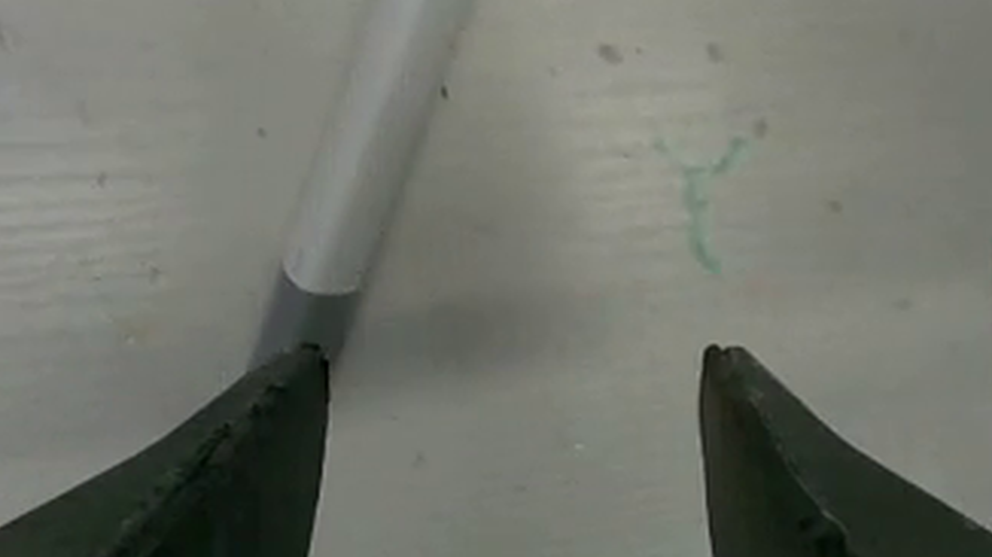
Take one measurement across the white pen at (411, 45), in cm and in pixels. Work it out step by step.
Real size ≈ 1.5 cm
Endpoints: (360, 28), (450, 58)
Size in the image = sqrt((450 - 360)^2 + (58 - 28)^2) = 95 px
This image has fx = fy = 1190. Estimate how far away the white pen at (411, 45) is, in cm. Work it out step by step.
Distance from the camera = focal length * real size / size in the image = 1190 * 1.5 / 95 = 18.8 cm
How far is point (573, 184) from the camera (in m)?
0.198
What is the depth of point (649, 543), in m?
0.216
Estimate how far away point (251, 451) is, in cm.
11.3
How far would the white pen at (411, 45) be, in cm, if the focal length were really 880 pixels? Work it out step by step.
Distance from the camera = focal length * real size / size in the image = 880 * 1.5 / 95 = 13.9 cm
